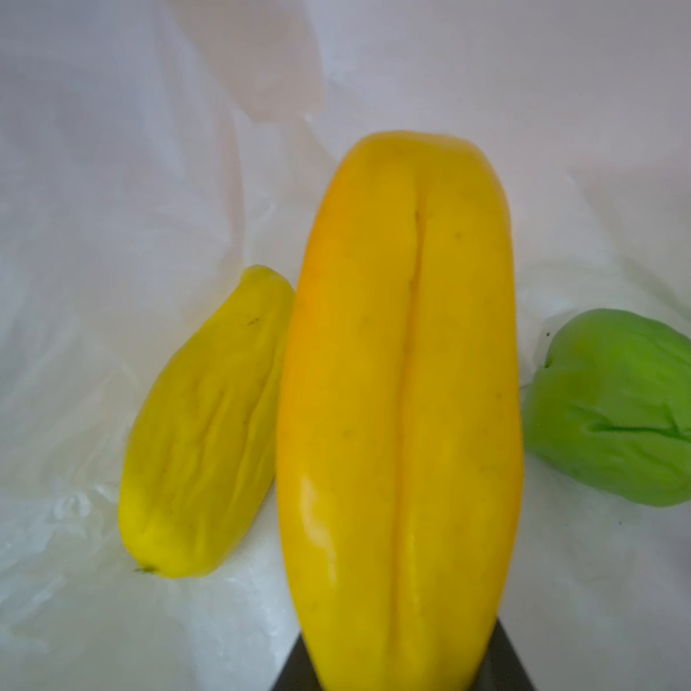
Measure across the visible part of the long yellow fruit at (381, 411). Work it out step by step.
Physical span ≈ 4.3 cm
Opposite edges: (278, 411), (519, 411)
Apparent span = 519 − 278 = 241 px
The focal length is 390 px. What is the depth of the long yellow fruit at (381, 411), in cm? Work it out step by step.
Depth = focal length × physical span / apparent span = 390 × 4.3 / 241 = 7.0 cm
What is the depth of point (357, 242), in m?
0.070
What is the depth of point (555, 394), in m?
0.148
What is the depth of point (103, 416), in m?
0.194
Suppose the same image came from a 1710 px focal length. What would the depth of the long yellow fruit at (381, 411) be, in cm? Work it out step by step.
Depth = focal length × physical span / apparent span = 1710 × 4.3 / 241 = 30.5 cm
